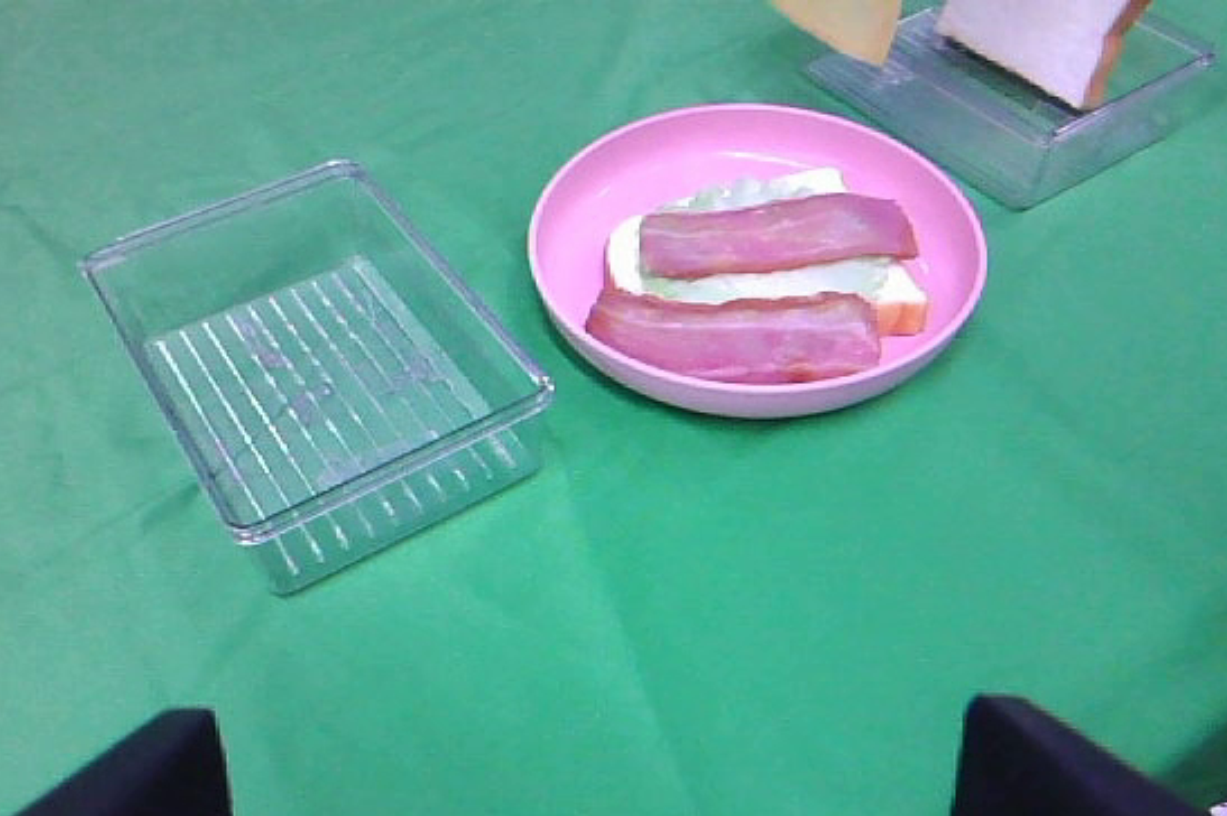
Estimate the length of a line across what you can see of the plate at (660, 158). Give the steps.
Actual span ≈ 20.6 cm
Opposite edges: (530, 244), (984, 277)
Apparent span = √((984 − 530)² + (277 − 244)²) = 455 px
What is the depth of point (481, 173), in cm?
60.3
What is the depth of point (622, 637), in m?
0.413
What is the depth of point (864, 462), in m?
0.466
